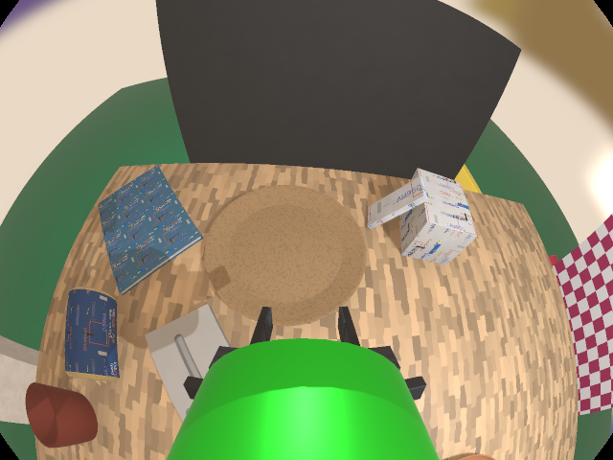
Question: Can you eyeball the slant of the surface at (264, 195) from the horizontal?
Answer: 25 deg

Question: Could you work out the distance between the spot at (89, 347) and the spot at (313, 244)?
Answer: 12.6 inches

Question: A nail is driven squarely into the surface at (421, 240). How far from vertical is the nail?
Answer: 90 deg

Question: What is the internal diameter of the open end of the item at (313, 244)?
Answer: 8.4 inches

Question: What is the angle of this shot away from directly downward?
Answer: 36 deg

